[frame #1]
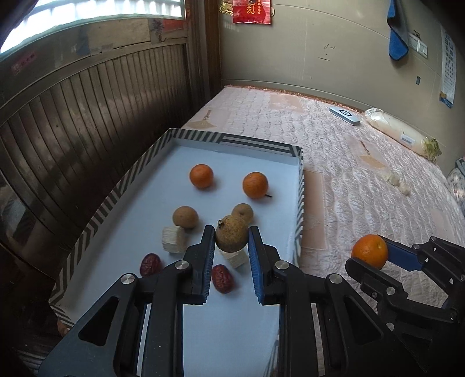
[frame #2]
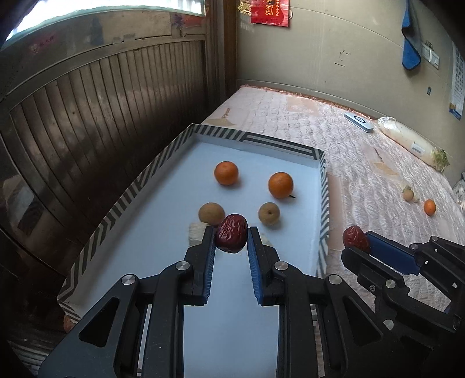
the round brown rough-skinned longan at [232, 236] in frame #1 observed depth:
0.109 meters
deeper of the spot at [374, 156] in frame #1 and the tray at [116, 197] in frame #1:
The spot at [374, 156] in frame #1
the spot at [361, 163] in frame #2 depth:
0.287 meters
